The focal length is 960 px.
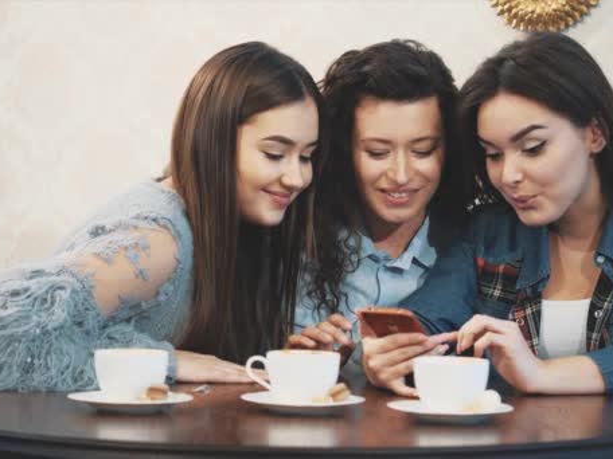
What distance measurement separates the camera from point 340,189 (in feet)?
7.59

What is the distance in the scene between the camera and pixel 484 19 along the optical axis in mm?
3599

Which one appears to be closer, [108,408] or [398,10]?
[108,408]

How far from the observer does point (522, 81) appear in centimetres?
195

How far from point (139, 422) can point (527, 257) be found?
113 cm

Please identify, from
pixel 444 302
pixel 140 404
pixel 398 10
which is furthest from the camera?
pixel 398 10

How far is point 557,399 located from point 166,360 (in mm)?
605

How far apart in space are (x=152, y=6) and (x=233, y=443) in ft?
10.5

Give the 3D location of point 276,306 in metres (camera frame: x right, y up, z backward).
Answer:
(-0.07, -0.17, -2.14)

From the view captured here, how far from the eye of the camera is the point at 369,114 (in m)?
2.19

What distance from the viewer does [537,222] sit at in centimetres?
197

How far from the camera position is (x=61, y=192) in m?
4.04

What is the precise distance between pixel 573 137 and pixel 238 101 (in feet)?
2.30

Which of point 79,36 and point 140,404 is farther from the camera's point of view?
point 79,36

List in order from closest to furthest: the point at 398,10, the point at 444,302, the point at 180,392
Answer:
1. the point at 180,392
2. the point at 444,302
3. the point at 398,10

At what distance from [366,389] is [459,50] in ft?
7.39

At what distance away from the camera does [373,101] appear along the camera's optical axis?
219 cm

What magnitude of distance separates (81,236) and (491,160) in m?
0.87

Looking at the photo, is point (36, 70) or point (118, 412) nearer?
point (118, 412)

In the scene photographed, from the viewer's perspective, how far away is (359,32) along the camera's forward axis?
12.2 feet

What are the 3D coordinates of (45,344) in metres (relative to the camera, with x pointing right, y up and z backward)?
(-0.41, -0.18, -1.53)

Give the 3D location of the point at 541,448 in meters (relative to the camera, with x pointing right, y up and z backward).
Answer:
(0.25, -0.23, -1.01)

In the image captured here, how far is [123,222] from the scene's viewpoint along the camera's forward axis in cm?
181
